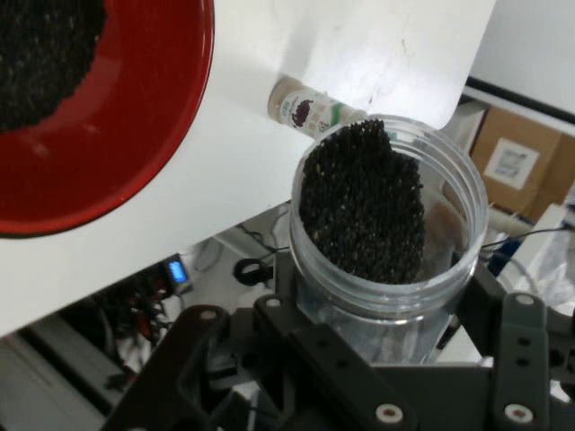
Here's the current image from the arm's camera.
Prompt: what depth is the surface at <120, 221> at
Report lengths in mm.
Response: 366 millimeters

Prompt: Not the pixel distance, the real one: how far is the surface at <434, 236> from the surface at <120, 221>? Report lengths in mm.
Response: 239 millimeters

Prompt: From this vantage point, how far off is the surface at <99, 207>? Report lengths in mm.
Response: 265 millimeters

